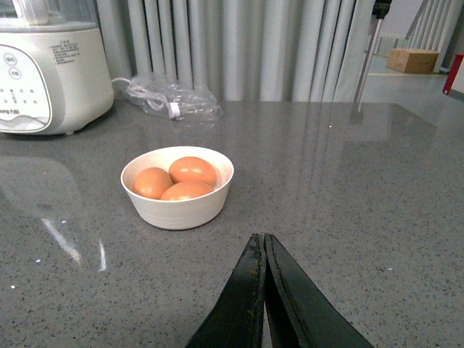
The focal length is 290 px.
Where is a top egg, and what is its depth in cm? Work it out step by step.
Position in the image: (191, 170)
Endpoints: (169, 168), (217, 173)
Apparent size = √((217 − 169)² + (173 − 168)²) = 48 px
Real size ≈ 5.7 cm
Depth = focal length × real size / apparent size = 290 × 5.7 / 48 = 34.4 cm
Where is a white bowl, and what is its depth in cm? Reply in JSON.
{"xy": [177, 209], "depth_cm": 26.9}
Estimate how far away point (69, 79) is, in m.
0.46
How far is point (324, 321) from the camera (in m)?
0.06
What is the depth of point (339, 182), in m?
0.39
